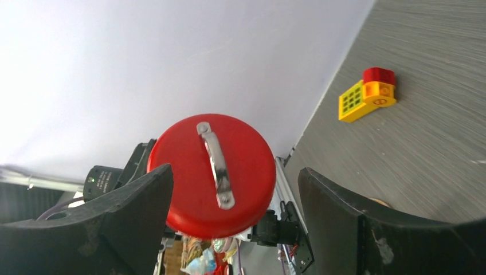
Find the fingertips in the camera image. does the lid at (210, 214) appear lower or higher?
lower
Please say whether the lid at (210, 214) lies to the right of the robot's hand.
no
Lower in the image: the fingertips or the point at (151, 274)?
the point at (151, 274)
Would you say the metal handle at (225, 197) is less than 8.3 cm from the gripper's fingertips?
yes
